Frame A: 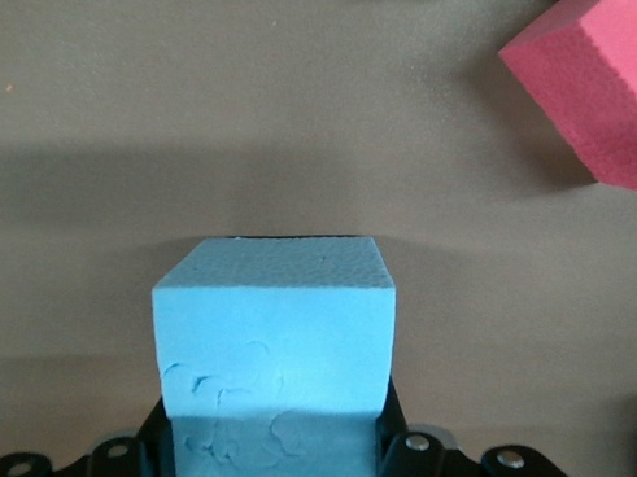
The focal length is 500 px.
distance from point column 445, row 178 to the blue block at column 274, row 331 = 9.2 cm
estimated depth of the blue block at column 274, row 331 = 12.2 cm
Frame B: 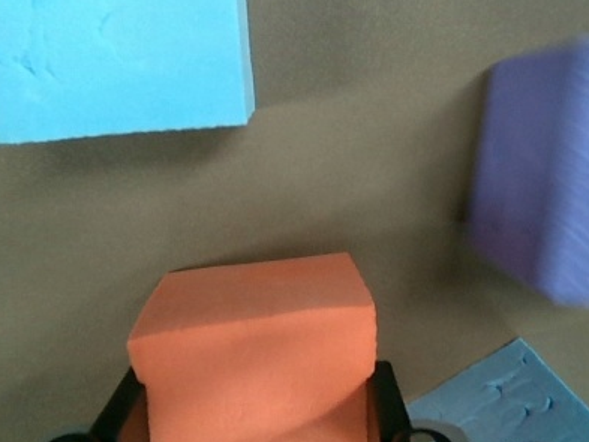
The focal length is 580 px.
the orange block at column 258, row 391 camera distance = 14.7 cm
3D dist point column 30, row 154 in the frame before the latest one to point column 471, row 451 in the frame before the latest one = 20.8 cm
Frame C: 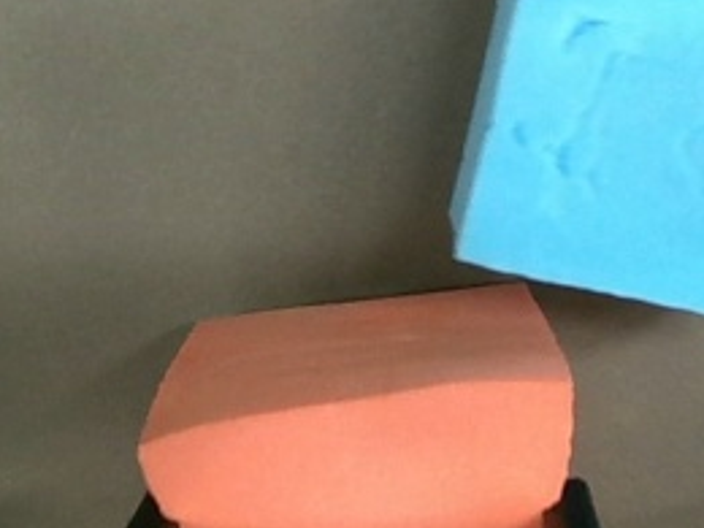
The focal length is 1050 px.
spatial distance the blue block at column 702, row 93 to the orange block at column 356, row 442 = 6.8 cm
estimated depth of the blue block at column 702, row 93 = 14.3 cm
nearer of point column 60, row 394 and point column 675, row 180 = point column 675, row 180
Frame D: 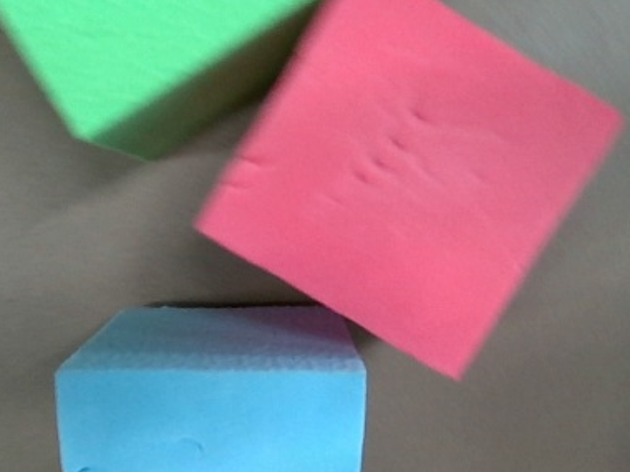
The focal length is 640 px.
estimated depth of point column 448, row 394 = 18.9 cm
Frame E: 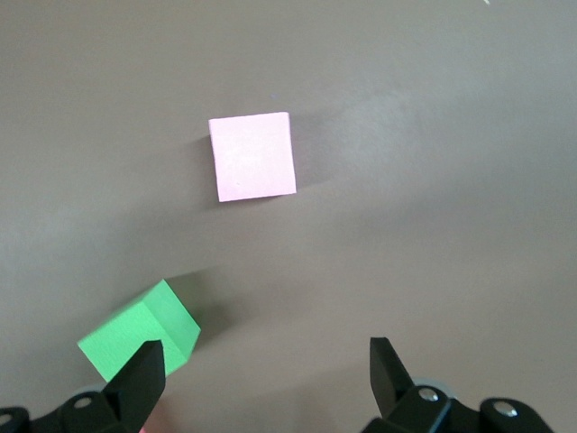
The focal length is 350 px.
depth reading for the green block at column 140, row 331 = 26.8 cm
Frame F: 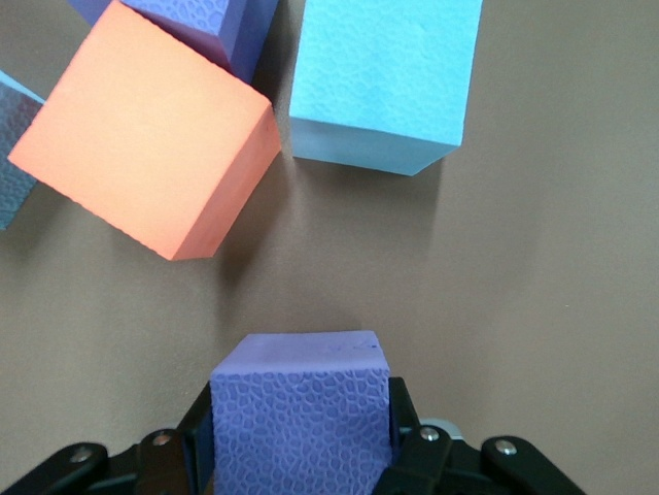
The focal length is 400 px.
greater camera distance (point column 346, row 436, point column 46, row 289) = point column 46, row 289
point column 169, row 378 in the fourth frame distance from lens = 11.6 cm
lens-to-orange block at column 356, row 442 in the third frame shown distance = 14.4 cm
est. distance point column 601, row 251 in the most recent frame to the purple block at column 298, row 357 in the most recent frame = 16.5 cm
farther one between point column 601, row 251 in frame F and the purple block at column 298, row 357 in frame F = point column 601, row 251 in frame F
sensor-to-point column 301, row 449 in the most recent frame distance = 12.6 cm
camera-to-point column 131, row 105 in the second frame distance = 13.0 cm
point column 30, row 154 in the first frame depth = 18.6 cm
